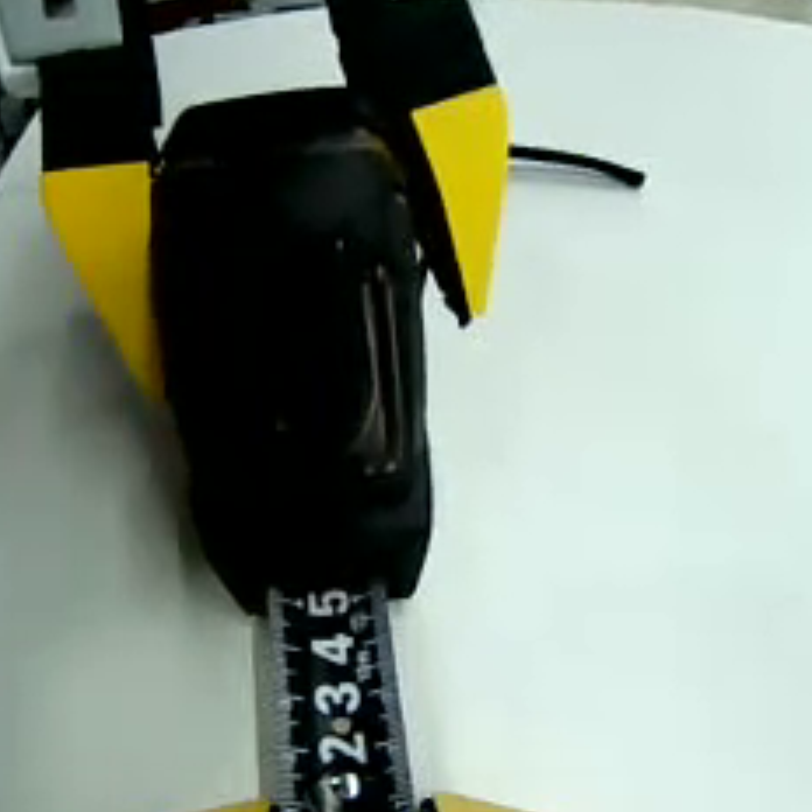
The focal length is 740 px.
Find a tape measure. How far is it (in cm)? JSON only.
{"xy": [341, 789], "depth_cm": 11.2}
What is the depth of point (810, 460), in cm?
16.8
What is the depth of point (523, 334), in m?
0.20
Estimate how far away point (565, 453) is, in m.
0.17
